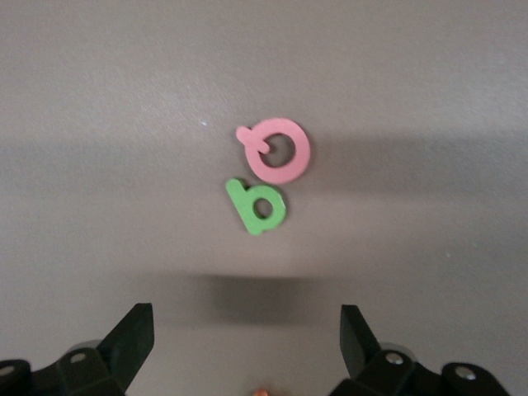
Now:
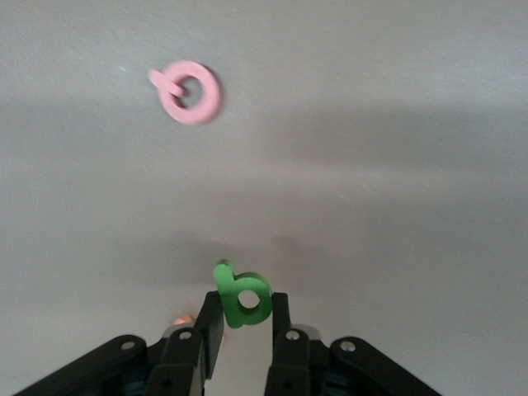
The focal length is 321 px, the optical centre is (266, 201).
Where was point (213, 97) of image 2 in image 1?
[303, 156]
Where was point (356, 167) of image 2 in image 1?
[459, 227]
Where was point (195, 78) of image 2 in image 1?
[286, 136]
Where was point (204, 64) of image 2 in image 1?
[296, 121]
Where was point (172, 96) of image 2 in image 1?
[259, 153]
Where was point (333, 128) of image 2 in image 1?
[435, 185]
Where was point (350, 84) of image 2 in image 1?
[454, 139]
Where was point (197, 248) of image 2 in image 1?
[274, 316]
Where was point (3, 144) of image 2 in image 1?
[66, 203]
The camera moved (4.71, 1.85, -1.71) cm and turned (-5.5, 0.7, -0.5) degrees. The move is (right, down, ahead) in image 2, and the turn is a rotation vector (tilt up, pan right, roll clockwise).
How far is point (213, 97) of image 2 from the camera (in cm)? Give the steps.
Same point in image 1: (303, 156)
Lens distortion: small
Without the rotation = (303, 156) rotated by (5.5, -0.7, 0.5) degrees = (300, 124)
Shift in x = 300 - 213 = 87 px
Pixels from centre = 300 - 266 = 34 px
Depth = (focal length * move right - pixels from centre * move ahead) / shift = (321 * 4.71 - 34 * (-1.71)) / 87 = (1511.91 - (-58.14)) / 87 = 1570.05 / 87 = 18.0 cm
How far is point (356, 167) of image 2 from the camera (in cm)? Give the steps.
Same point in image 1: (459, 227)
Lens distortion: small
Without the rotation = (459, 227) rotated by (5.5, -0.7, 0.5) degrees = (453, 198)
Shift in x = 453 - 356 = 97 px
Pixels from centre = 453 - 266 = 187 px
Depth = (focal length * move right - pixels from centre * move ahead) / shift = (321 * 4.71 - 187 * (-1.71)) / 97 = (1511.91 - (-319.77)) / 97 = 1831.68 / 97 = 18.9 cm
